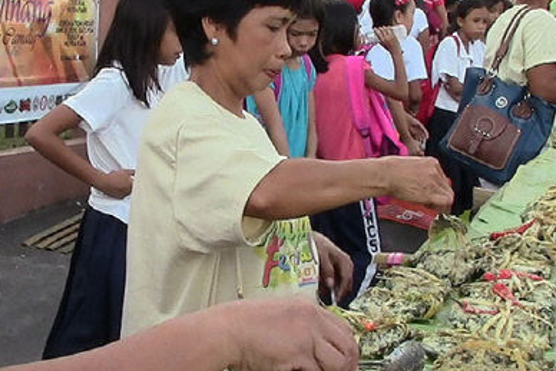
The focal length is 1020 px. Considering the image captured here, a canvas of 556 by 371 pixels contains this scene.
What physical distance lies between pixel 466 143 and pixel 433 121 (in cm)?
219

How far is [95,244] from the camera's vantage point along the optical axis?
3432mm

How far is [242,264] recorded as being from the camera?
2210 mm

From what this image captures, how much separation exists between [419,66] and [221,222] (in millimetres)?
5182

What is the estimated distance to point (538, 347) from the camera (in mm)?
2523

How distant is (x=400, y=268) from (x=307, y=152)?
2257 millimetres

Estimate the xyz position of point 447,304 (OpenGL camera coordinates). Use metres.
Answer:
(0.50, -0.35, -3.00)

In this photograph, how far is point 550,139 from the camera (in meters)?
5.60

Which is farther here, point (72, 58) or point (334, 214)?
point (72, 58)

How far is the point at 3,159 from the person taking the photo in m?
6.80

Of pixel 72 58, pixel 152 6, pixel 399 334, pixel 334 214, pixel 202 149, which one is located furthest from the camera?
pixel 72 58

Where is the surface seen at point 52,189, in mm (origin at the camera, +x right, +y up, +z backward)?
(-1644, -31, -7395)

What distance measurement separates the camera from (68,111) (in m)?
3.59

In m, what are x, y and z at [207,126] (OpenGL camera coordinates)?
(-0.15, 0.12, -2.10)

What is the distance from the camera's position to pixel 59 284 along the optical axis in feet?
19.5

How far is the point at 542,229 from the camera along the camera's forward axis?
11.8ft

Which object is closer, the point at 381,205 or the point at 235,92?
the point at 235,92

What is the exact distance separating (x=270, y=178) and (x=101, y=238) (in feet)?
5.23

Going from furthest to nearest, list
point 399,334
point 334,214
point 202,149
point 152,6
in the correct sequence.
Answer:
point 334,214, point 152,6, point 399,334, point 202,149

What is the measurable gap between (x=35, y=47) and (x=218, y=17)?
16.1ft

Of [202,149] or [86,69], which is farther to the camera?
[86,69]

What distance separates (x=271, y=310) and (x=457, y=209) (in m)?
5.91

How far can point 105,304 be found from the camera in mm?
3362
